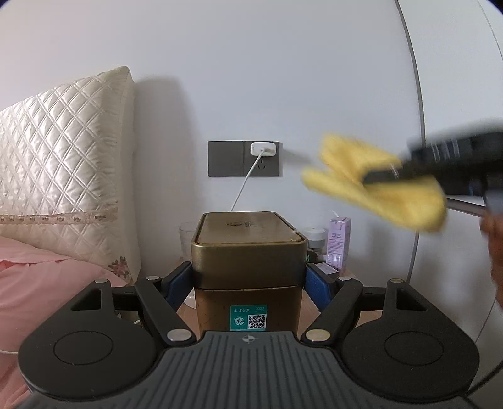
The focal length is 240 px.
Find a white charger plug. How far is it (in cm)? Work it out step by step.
Pixel: (264, 148)
Opposite edges: (250, 149), (276, 149)
Apparent size = 276 - 250 = 26 px
Actual size ≈ 7.2 cm
Depth = focal length × actual size / apparent size = 240 × 7.2 / 26 = 66.5 cm
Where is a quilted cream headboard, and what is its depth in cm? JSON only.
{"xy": [63, 170], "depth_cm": 43.6}
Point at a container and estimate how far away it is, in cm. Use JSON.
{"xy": [248, 267], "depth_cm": 12.7}
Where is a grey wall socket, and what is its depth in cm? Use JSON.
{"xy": [244, 159], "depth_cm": 63.9}
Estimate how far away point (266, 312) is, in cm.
13.2
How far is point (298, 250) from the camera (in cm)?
12.9
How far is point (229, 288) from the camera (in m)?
0.128
